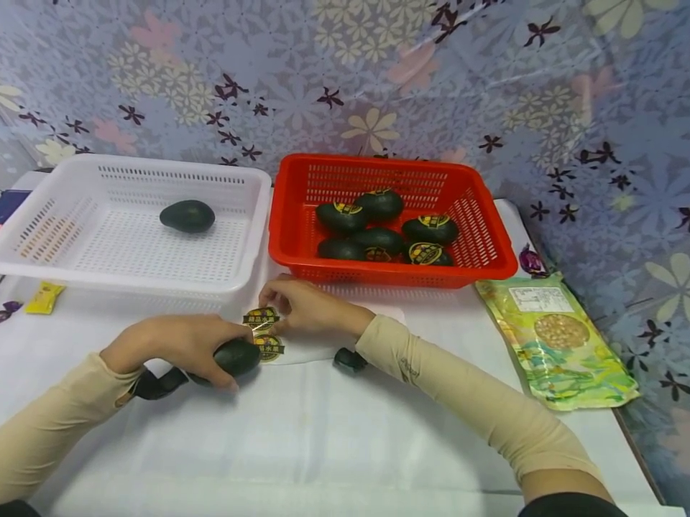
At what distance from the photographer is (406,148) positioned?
64.3cm

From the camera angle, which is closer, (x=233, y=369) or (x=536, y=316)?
(x=233, y=369)

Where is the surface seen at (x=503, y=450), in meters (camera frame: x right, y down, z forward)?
(0.157, 0.214, 0.371)

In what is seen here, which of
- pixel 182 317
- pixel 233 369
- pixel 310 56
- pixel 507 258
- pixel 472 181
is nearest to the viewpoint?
pixel 182 317

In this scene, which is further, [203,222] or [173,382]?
[203,222]

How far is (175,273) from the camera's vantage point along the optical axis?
0.532 m

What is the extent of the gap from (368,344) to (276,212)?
0.247 m

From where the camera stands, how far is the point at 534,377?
49.3 centimetres

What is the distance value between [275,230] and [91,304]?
11.94 inches

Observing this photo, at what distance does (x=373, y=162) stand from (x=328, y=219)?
145 millimetres

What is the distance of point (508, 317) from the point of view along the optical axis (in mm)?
555

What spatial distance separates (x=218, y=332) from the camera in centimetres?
38.0

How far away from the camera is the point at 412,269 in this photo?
47.9cm

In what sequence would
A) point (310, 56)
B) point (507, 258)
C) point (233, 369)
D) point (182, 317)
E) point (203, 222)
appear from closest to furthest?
point (182, 317), point (233, 369), point (310, 56), point (507, 258), point (203, 222)

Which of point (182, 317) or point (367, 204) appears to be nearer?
point (182, 317)

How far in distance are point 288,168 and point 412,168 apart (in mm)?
228

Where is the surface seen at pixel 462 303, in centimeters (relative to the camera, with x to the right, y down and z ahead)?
(18.5, 8.0, 58.3)

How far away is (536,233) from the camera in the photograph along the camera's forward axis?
28.18 inches

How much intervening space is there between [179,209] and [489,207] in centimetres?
50.5

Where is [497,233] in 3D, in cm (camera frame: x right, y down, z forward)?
(22.5, -4.2, 55.0)

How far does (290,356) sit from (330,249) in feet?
0.616

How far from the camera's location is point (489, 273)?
0.509 meters

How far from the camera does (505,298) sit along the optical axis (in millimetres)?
564
